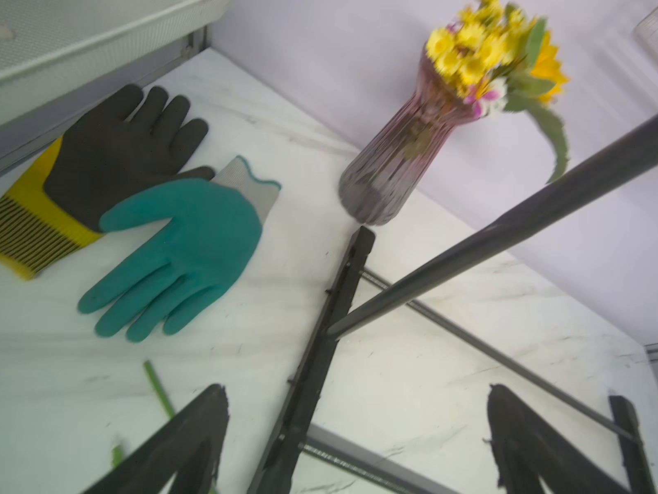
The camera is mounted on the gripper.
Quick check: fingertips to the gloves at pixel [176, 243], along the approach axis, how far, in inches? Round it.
7 in
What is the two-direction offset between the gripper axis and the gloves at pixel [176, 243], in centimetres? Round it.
Left by 18 cm and down by 4 cm
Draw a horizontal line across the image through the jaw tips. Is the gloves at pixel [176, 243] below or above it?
Above
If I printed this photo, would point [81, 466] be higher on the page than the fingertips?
No
